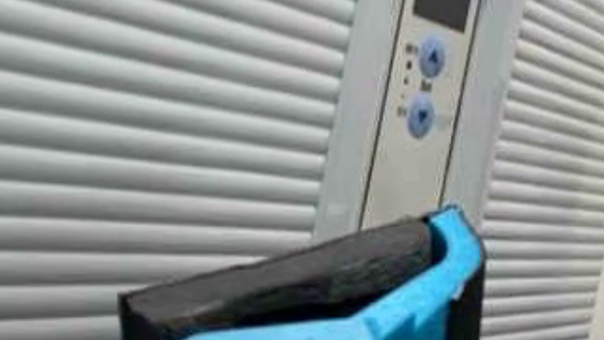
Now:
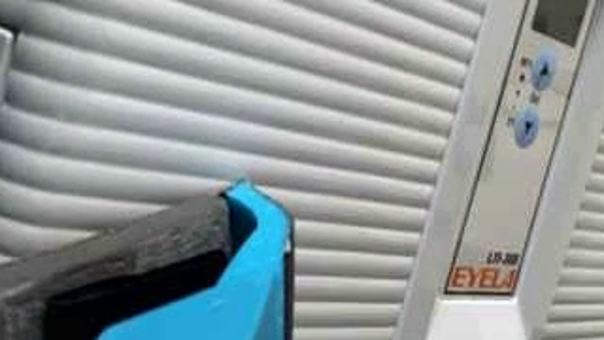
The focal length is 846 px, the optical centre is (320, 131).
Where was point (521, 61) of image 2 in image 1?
[406, 48]
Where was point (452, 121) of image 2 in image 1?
[333, 113]
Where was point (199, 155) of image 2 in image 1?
[38, 161]
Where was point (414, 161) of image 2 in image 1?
[293, 156]
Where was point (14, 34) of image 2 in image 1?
out of view
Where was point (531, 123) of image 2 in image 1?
[425, 112]
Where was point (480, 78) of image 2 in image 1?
[360, 66]
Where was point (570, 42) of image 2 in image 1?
[459, 27]
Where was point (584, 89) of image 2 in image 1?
[479, 75]
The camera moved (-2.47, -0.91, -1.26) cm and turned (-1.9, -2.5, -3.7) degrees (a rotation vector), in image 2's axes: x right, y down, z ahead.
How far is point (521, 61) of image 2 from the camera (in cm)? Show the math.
Same point in image 1: (406, 48)
Lens distortion: small
With the camera's turn undone = (406, 48) rotated by (1.9, 2.5, 3.7) degrees = (450, 26)
Shift in x = 450 - 521 = -71 px
Pixels from centre = 450 - 320 = 130 px
Depth = (focal length * move right - pixels from centre * move ahead) / shift = (846 * (-2.47) - 130 * (-1.26)) / (-71) = (-2089.62 - (-163.8)) / (-71) = -1925.82 / (-71) = 27.1 cm
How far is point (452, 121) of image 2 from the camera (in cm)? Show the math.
Same point in image 1: (333, 113)
Lens distortion: small
With the camera's turn undone = (333, 113) rotated by (1.9, 2.5, 3.7) degrees = (372, 87)
Shift in x = 372 - 452 = -80 px
Pixels from centre = 372 - 320 = 52 px
Depth = (focal length * move right - pixels from centre * move ahead) / shift = (846 * (-2.47) - 52 * (-1.26)) / (-80) = (-2089.62 - (-65.52)) / (-80) = -2024.1 / (-80) = 25.3 cm
